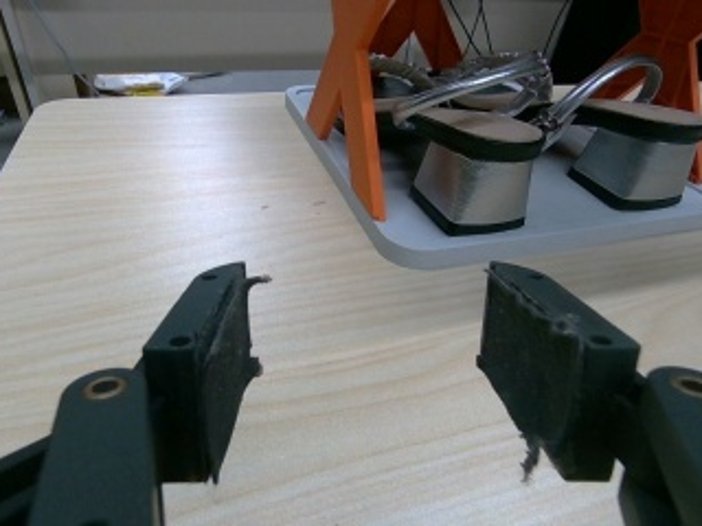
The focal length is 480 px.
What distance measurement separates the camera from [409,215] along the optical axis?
27.0 cm

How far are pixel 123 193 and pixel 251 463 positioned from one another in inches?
7.74

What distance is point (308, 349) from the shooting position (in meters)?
0.199

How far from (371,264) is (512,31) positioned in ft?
5.979

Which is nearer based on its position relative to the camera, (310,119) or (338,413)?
(338,413)

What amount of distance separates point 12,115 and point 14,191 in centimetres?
208.8

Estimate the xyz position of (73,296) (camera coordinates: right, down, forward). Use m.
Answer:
(-0.127, 0.015, 0.210)

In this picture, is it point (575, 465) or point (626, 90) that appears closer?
point (575, 465)

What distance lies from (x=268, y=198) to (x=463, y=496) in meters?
0.200

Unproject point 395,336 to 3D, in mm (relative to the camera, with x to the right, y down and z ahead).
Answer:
(19, 32, 210)

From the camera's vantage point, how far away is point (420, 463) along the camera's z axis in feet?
0.538

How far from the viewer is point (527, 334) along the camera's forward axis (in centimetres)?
8.7

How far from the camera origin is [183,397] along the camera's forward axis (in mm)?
71

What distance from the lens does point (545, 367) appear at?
0.083m

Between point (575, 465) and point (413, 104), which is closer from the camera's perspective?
point (575, 465)

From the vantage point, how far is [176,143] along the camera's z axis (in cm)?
34.3

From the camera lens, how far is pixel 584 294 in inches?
9.72
